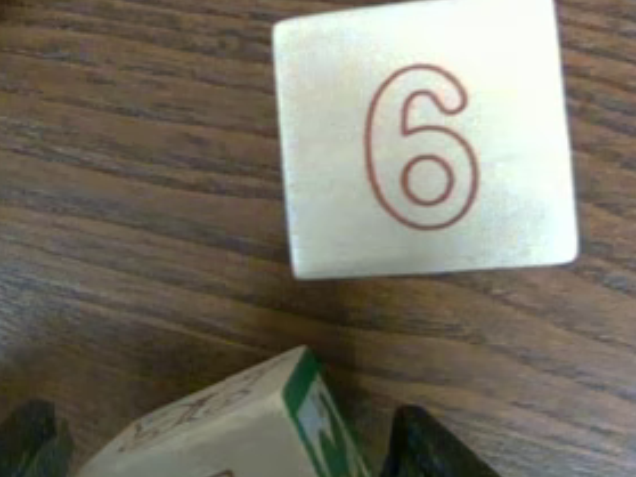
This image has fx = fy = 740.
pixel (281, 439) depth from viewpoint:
3 inches
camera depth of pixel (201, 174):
5 inches
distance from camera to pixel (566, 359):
4 inches
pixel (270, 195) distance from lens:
5 inches
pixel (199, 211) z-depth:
5 inches
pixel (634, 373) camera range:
4 inches
